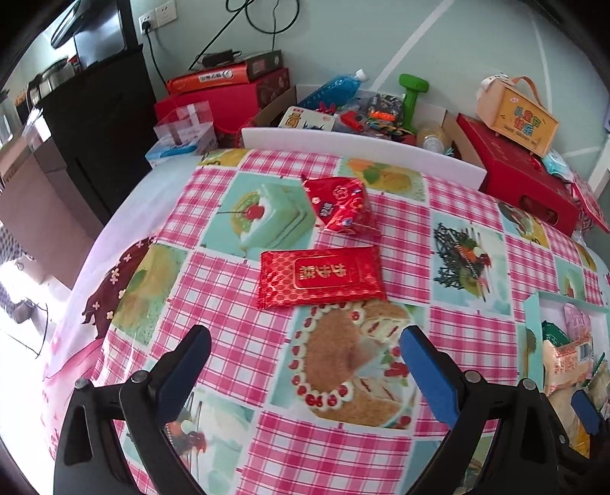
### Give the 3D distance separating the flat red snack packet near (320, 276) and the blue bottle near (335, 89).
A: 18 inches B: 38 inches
A: 18 inches

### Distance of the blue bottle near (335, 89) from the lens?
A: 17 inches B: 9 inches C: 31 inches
A: 17 inches

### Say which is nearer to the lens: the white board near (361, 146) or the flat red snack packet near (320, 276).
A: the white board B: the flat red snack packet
B: the flat red snack packet

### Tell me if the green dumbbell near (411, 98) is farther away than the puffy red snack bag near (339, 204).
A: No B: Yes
B: Yes

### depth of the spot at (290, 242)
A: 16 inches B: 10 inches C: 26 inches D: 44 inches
B: 10 inches

